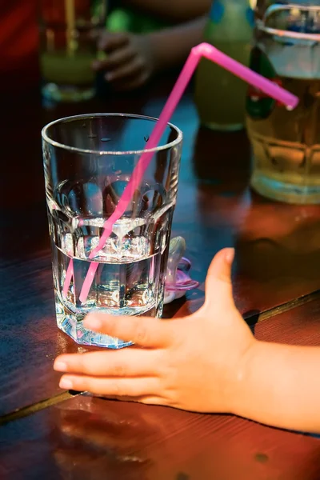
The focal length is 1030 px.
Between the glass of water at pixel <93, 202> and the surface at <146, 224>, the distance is 1.4 in.
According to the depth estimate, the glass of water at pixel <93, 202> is 24.0 in from the camera.
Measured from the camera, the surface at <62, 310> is 23.6 in away.
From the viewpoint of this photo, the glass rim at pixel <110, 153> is 21.5 in away.
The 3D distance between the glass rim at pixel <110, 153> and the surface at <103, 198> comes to 2.7 in.
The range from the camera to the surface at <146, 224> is 23.7 in.
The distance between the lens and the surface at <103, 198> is 24.0 in.
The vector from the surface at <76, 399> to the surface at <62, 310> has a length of 2.9 in.
